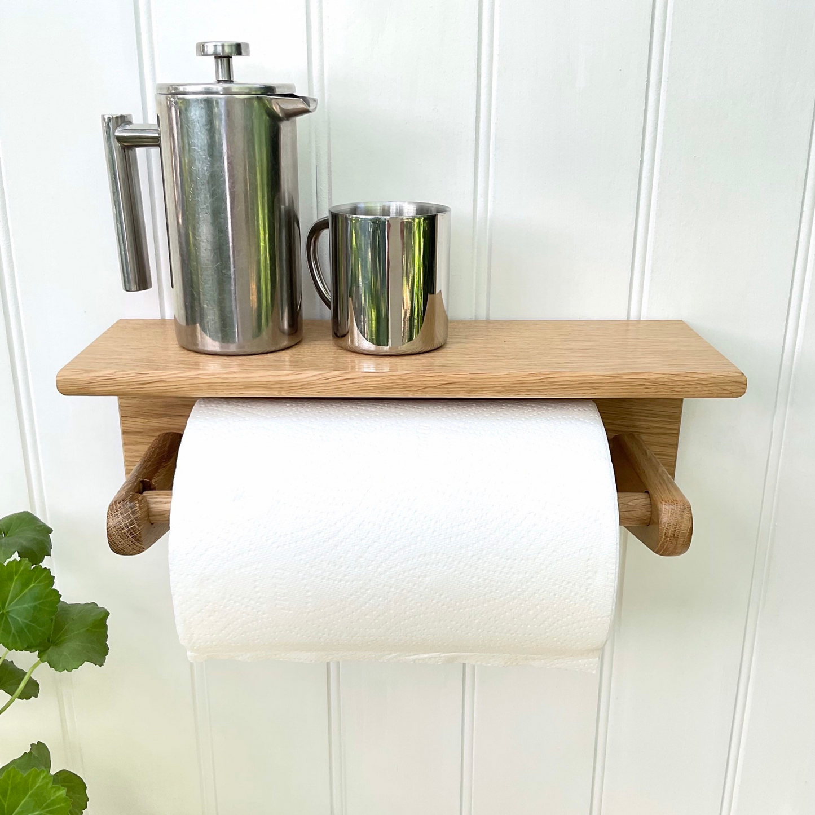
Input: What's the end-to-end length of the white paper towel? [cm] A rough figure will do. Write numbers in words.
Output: twenty-three centimetres
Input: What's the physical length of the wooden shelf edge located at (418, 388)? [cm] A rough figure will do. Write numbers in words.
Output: thirty-six centimetres
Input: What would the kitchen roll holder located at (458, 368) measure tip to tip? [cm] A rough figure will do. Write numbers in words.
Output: thirty-seven centimetres
